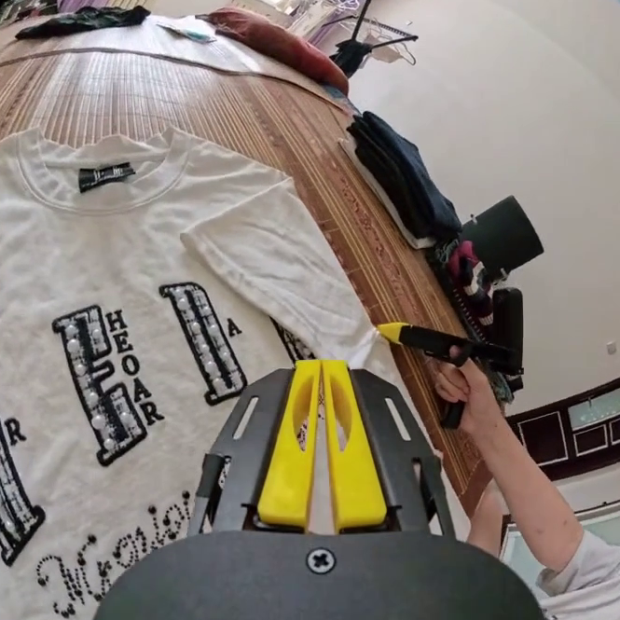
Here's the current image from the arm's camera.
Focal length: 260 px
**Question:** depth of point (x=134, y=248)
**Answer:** Close to 21.5 centimetres.

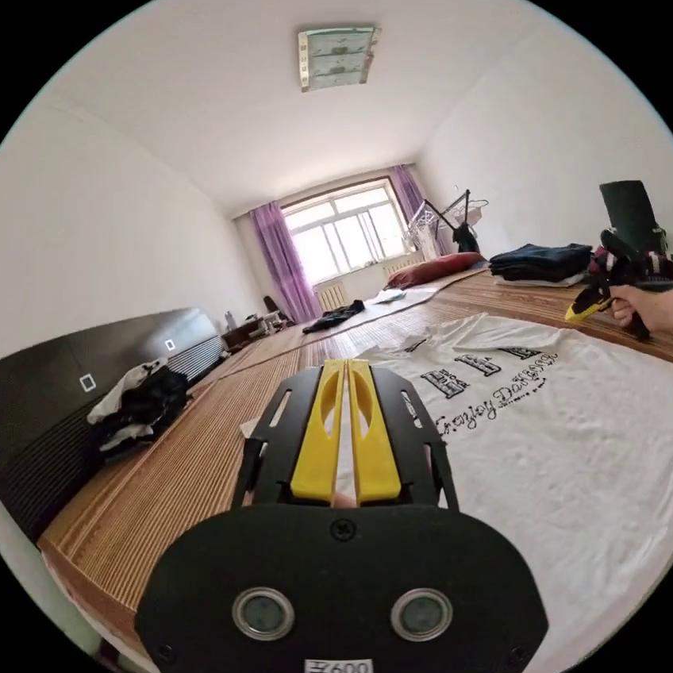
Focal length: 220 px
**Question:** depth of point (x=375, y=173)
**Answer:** Close to 398.3 centimetres.

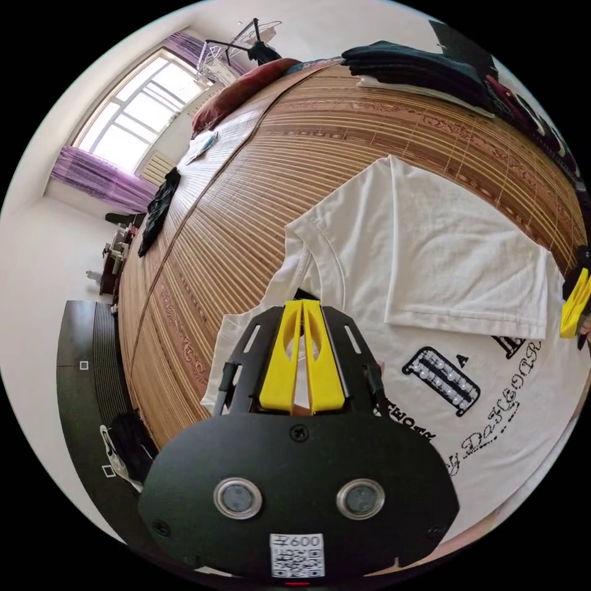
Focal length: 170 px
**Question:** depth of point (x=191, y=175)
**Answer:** Close to 60.7 centimetres.

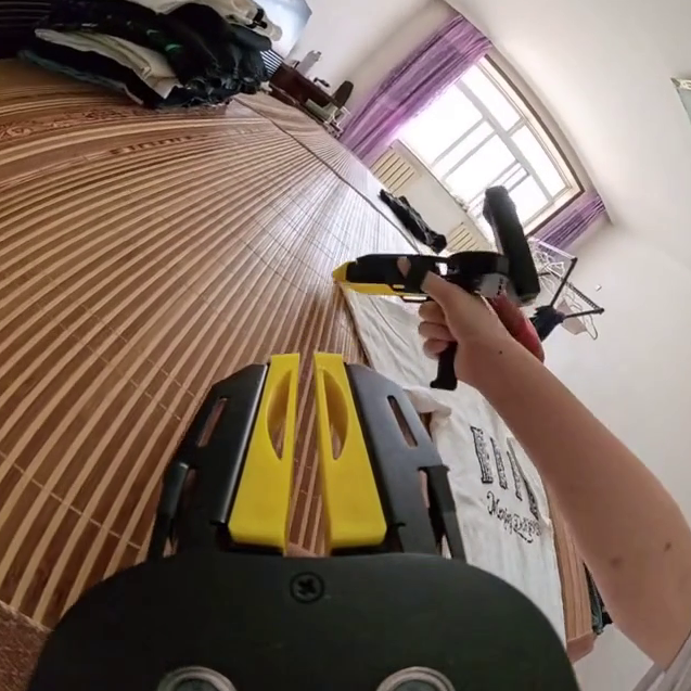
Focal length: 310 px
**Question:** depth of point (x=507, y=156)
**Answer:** Close to 368.1 centimetres.

